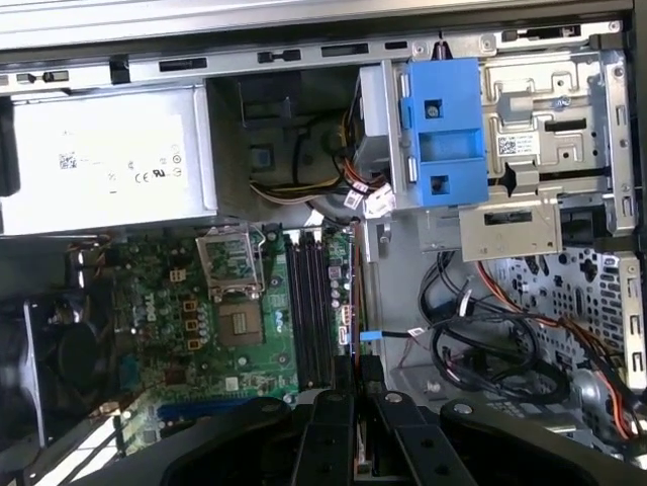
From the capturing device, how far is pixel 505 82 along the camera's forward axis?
0.232m

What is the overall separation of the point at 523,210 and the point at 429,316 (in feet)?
0.601

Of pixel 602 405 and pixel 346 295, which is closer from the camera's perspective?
pixel 602 405

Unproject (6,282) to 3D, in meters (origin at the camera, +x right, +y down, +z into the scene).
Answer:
(-0.200, 0.022, 0.249)

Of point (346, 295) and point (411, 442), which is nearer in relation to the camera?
point (411, 442)

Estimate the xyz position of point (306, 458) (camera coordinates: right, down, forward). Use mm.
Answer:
(-4, 44, 82)

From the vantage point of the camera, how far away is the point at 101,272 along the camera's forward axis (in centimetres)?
34.6

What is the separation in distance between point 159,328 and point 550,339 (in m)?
0.349

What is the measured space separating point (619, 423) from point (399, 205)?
18.0 cm

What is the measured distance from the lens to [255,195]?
38.1cm

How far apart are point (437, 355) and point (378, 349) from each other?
5.8 centimetres

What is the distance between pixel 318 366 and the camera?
378 mm

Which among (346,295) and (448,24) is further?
(346,295)

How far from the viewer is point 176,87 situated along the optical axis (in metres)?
0.233

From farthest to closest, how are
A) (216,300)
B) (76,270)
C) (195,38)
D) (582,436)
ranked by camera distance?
(216,300), (76,270), (582,436), (195,38)

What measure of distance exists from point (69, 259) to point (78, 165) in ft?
0.380

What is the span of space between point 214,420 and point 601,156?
0.255 m

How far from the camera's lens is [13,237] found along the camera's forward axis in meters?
0.249

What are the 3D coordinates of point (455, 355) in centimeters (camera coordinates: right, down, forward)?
(12.6, 10.4, 38.2)

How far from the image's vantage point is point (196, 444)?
0.088m

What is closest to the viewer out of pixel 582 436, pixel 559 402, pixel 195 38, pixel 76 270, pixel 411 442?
pixel 411 442

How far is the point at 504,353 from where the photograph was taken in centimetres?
35.9

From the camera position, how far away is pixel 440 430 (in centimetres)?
9.4
